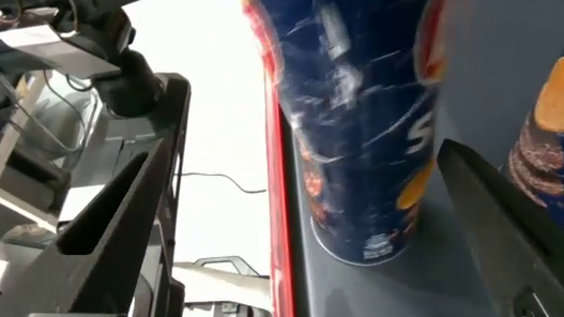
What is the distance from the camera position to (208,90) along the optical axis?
69.91 inches

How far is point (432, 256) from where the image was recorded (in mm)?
216

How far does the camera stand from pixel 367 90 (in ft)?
0.332

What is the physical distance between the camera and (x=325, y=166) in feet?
0.452

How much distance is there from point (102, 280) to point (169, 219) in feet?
1.305

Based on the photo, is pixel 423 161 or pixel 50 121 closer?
pixel 423 161

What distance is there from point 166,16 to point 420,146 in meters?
2.438

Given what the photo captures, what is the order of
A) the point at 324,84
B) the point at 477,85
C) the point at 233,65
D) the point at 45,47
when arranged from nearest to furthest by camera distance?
the point at 324,84 → the point at 477,85 → the point at 45,47 → the point at 233,65

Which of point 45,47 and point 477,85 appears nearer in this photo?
point 477,85

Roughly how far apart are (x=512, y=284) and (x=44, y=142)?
2.064m

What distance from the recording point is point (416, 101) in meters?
0.108

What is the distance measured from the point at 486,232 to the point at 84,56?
0.474 meters

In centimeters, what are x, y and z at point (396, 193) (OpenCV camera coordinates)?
(4.8, 1.5, 14.8)

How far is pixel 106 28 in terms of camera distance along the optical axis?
0.428m

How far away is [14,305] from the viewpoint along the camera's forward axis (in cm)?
6.7

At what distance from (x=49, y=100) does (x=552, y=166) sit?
7.933 feet

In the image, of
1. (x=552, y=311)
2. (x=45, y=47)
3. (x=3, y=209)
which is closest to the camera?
(x=552, y=311)

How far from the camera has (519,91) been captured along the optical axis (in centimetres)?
26.7

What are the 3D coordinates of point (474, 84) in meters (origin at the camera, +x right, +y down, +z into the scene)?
(0.153, -0.059, 0.280)

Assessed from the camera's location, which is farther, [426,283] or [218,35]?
[218,35]

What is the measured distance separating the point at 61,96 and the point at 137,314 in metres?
2.040

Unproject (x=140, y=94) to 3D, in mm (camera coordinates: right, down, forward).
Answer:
(-203, -92, 500)

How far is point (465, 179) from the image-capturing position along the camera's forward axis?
107 millimetres
